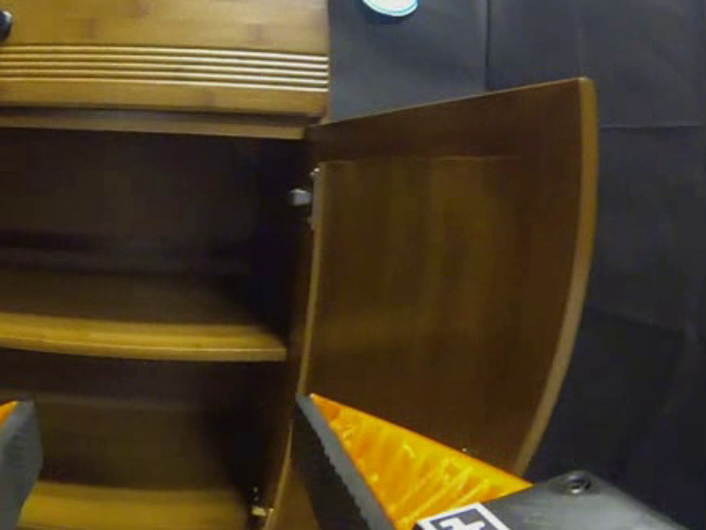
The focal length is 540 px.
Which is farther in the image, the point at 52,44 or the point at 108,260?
the point at 108,260

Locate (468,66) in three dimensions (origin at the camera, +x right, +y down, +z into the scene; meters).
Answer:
(0.294, -0.484, 1.109)

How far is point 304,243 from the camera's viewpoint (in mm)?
447

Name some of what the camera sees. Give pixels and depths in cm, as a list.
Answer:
- wooden shoe cabinet (43, 62): 32.1 cm
- bare shelf (43, 317): 44.7 cm

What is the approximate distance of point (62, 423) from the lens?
0.689 metres

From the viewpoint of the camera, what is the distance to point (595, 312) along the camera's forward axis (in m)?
0.922

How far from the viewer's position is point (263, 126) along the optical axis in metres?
0.413

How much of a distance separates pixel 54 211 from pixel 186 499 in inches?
20.38

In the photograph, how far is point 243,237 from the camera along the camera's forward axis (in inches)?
32.09

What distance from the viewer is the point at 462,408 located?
0.254m

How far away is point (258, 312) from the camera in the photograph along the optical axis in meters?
0.599

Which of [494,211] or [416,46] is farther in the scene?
[416,46]

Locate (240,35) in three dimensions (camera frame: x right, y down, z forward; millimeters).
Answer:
(-82, -209, 378)

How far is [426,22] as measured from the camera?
104.8cm

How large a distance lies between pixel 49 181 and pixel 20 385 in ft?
1.282

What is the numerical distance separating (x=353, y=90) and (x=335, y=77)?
0.156 ft

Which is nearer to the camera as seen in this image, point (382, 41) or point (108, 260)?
point (108, 260)

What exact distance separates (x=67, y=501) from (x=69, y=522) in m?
0.044
